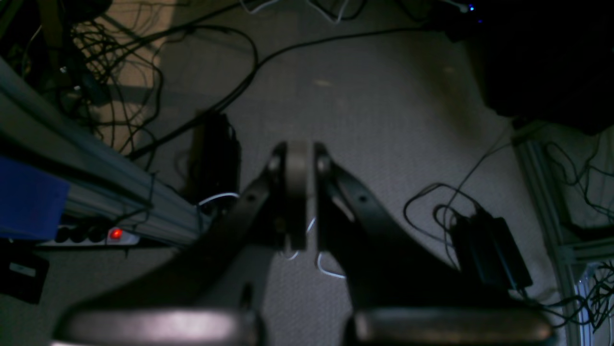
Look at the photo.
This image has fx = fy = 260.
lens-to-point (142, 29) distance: 969 mm
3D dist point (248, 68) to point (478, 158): 897 mm
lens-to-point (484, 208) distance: 885 mm
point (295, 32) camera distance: 1042 mm
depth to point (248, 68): 965 mm
